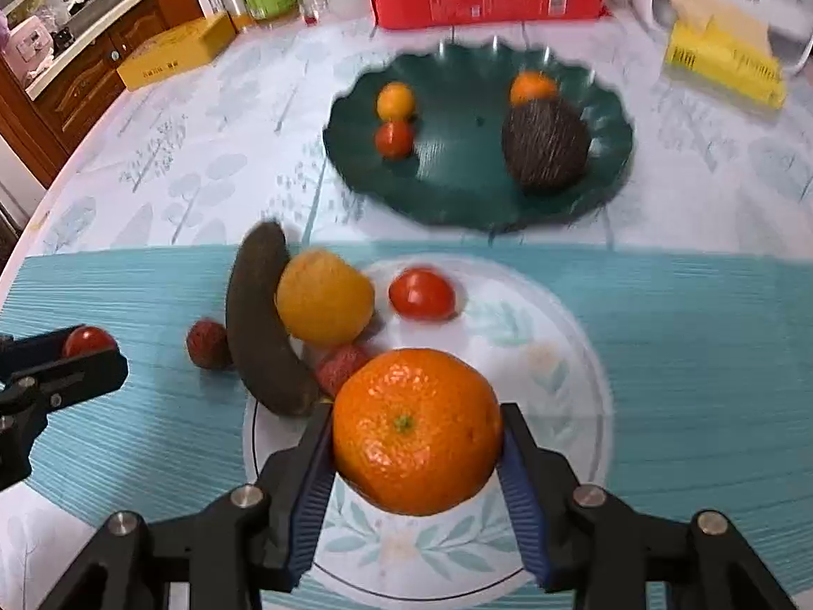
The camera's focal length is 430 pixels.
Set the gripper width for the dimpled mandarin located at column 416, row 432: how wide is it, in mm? Approx. 43 mm
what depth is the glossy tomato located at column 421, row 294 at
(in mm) Approx. 232 mm
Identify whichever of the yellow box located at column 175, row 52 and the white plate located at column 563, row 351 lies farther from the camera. The yellow box
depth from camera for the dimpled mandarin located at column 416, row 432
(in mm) Approx. 98 mm
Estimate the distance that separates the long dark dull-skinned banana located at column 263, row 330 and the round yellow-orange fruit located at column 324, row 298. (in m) Approx. 0.045 m
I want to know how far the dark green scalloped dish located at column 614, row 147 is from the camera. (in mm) Approx. 277 mm
